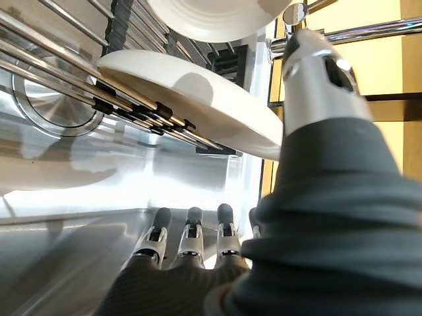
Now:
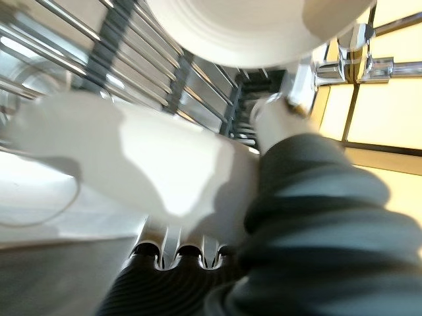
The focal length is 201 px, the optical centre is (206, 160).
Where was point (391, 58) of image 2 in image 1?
[323, 29]
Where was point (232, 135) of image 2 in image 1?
hidden
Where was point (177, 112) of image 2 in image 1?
hidden
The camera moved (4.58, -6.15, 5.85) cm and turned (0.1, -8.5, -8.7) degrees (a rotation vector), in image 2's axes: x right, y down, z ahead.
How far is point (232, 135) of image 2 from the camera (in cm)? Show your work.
Same point in image 1: hidden, so can't triangulate
Depth by eye ≈ 34.0 cm
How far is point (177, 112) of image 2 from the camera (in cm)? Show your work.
Same point in image 1: hidden, so can't triangulate
Depth by eye ≈ 25.1 cm
